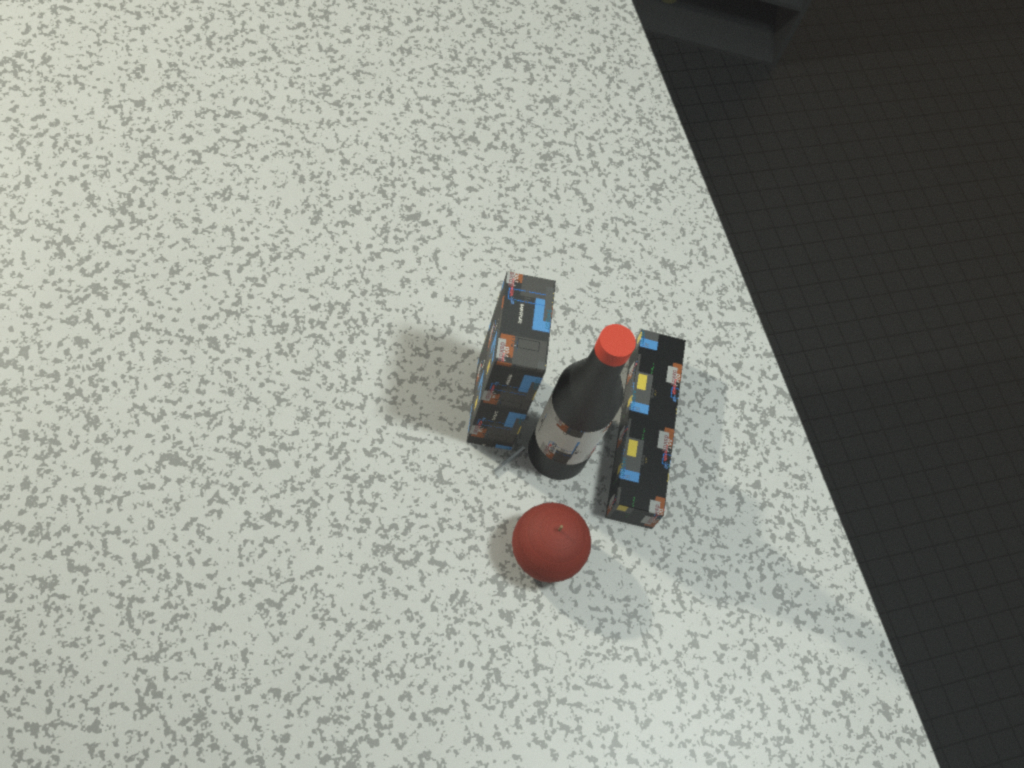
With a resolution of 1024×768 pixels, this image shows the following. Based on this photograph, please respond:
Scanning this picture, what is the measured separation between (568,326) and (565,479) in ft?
0.565

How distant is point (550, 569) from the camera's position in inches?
39.68

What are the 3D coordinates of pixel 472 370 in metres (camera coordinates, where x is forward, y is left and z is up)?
(1.141, 0.040, 0.014)

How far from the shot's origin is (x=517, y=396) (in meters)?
1.005

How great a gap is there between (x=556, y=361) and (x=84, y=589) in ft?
1.626

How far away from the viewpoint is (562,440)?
1027mm

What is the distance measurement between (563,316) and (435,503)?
25.2 cm

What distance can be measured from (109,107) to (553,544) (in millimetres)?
668

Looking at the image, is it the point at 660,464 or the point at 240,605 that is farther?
the point at 660,464

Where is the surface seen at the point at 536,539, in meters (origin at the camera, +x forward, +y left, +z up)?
(1.006, -0.022, -0.138)

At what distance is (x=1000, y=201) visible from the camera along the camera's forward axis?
8.272 feet

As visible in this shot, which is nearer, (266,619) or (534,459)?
(266,619)

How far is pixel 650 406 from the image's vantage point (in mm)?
1111

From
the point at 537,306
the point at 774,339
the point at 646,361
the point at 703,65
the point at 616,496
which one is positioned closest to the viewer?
the point at 537,306

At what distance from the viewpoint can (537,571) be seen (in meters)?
1.013

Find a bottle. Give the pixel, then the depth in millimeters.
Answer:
[581,407], 973 millimeters

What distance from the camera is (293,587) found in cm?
101.2

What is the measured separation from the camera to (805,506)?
1138 mm
